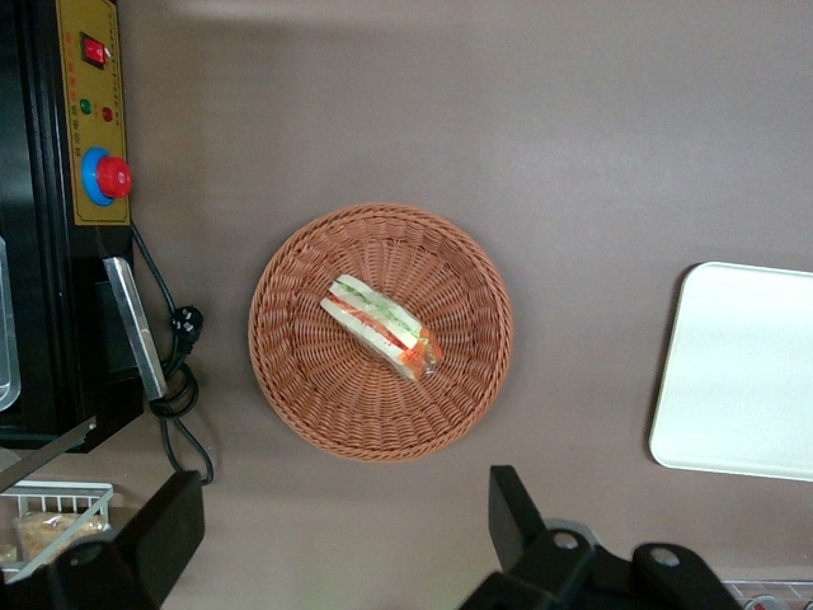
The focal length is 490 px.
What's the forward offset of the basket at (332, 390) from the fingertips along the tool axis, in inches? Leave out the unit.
16.7

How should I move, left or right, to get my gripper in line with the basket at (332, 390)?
left

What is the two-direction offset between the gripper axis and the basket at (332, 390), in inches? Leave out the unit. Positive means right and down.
(-3.1, 4.6)

